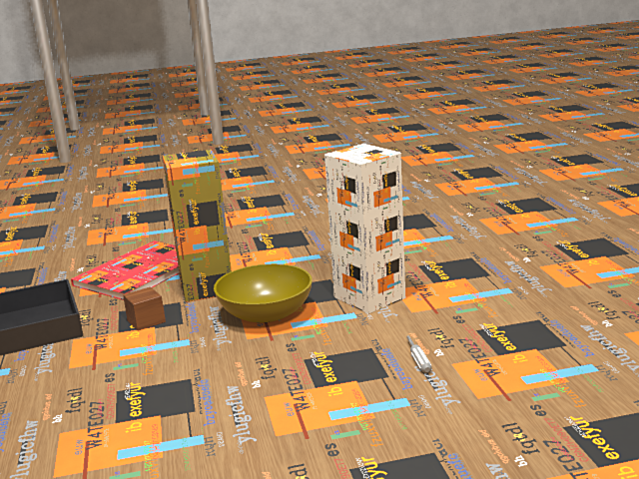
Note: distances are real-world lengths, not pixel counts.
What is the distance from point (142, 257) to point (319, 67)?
193.7 cm

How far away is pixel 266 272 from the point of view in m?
1.17

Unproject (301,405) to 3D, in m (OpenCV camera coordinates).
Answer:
(-0.021, 0.185, 0.897)

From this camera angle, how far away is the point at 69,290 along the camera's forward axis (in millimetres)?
1164

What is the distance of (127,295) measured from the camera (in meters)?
1.11

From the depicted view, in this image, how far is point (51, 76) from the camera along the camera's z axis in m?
1.92

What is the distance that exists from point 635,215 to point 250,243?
0.66m

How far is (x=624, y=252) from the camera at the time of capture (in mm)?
1233

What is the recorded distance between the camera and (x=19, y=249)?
1427 millimetres

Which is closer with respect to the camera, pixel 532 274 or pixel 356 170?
pixel 356 170

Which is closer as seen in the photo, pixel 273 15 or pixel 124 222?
pixel 124 222

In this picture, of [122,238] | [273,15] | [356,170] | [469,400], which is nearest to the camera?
[469,400]

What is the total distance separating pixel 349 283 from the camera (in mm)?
1113

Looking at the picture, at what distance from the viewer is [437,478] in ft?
2.50

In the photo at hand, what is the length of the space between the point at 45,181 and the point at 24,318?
2.497 ft

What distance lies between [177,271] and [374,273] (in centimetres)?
35.4

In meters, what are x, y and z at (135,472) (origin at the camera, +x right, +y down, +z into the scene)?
(-0.184, 0.232, 0.804)
